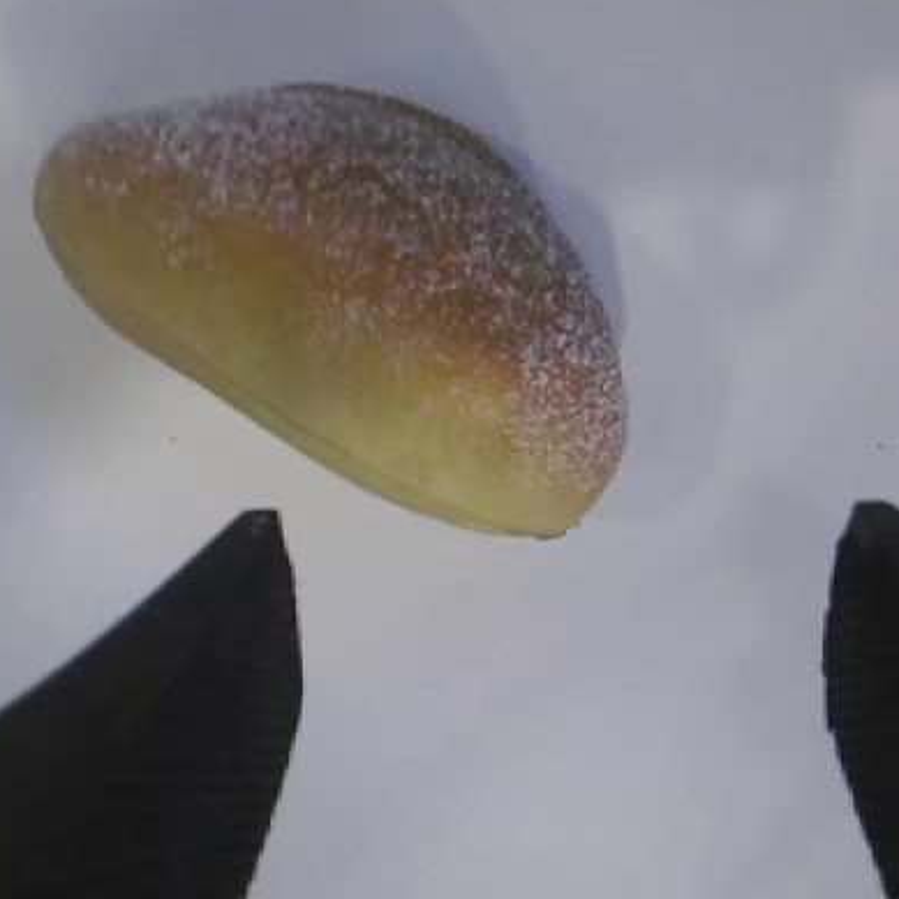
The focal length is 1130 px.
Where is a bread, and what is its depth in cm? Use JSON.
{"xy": [327, 253], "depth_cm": 17.8}
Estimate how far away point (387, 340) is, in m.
0.18
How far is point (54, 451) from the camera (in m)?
0.24
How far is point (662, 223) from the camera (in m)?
0.25
